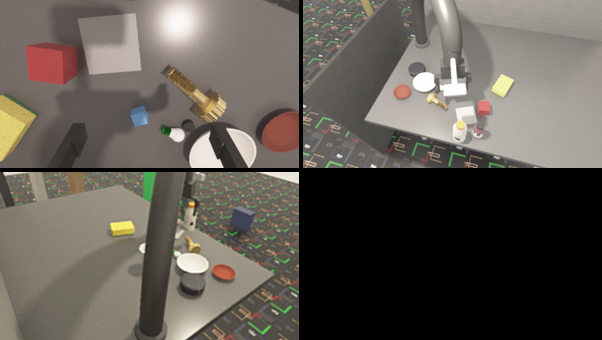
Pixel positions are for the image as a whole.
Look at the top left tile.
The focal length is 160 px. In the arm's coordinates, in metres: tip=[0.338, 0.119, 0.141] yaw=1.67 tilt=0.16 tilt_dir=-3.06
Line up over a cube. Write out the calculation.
Cube: at (139, 116)
Going straight down, the gripper lands at: (148, 76)
Error right in the image ≈ -0.014 m
Error up in the image ≈ -0.060 m
Image right, in the arm's axes = (cos(yaw), sin(yaw)) = (cos(1.67), sin(1.67)) = (-0.099, 0.995)
Image up, in the arm's axes = (-sin(yaw), cos(yaw)) = (-0.995, -0.099)
Move = error right · image right + error up · image up = -0.014 · (-0.099, 0.995) + (-0.060) · (-0.995, -0.099) = (0.061, -0.008) m
New position = tip + move = (0.338, 0.119) + (0.061, -0.008) = (0.399, 0.111) m
Distance to move = √(0.061² + (-0.008)²) = 0.062 m
Already lined up (within 0.02 m)? 0.062 ≥ 0.02, so no
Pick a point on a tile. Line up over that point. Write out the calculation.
Tile: at (111, 43)
Going straight down, the gripper lands at: (148, 76)
Error right in the image ≈ -0.055 m
Error up in the image ≈ 0.053 m
Image right, in the arm's axes = (cos(yaw), sin(yaw)) = (cos(1.67), sin(1.67)) = (-0.099, 0.995)
Image up, in the arm's axes = (-sin(yaw), cos(yaw)) = (-0.995, -0.099)
Move = error right · image right + error up · image up = -0.055 · (-0.099, 0.995) + 0.053 · (-0.995, -0.099) = (-0.047, -0.060) m
New position = tip + move = (0.338, 0.119) + (-0.047, -0.060) = (0.291, 0.059) m
Distance to move = √((-0.047)² + (-0.060)²) = 0.076 m
Already lined up (within 0.02 m)? 0.076 ≥ 0.02, so no
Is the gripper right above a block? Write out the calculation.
Block: at (51, 62)
Going straight down, the gripper lands at: (148, 76)
Error right in the image ≈ -0.124 m
Error up in the image ≈ 0.032 m
Image right, in the arm's axes = (cos(yaw), sin(yaw)) = (cos(1.67), sin(1.67)) = (-0.099, 0.995)
Image up, in the arm's axes = (-sin(yaw), cos(yaw)) = (-0.995, -0.099)
Move = error right · image right + error up · image up = -0.124 · (-0.099, 0.995) + 0.032 · (-0.995, -0.099) = (-0.020, -0.127) m
New position = tip + move = (0.338, 0.119) + (-0.020, -0.127) = (0.318, -0.008) m
Distance to move = √((-0.020)² + (-0.127)²) = 0.129 m
Lined up (within 0.02 m)? 0.129 ≥ 0.02, so no
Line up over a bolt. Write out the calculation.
Bolt: at (206, 104)
Going straight down, the gripper lands at: (148, 76)
Error right in the image ≈ 0.086 m
Error up in the image ≈ -0.033 m
Image right, in the arm's axes = (cos(yaw), sin(yaw)) = (cos(1.67), sin(1.67)) = (-0.099, 0.995)
Image up, in the arm's axes = (-sin(yaw), cos(yaw)) = (-0.995, -0.099)
Move = error right · image right + error up · image up = 0.086 · (-0.099, 0.995) + (-0.033) · (-0.995, -0.099) = (0.024, 0.089) m
New position = tip + move = (0.338, 0.119) + (0.024, 0.089) = (0.362, 0.208) m
Distance to move = √(0.024² + 0.089²) = 0.092 m
Already lined up (within 0.02 m)? 0.092 ≥ 0.02, so no
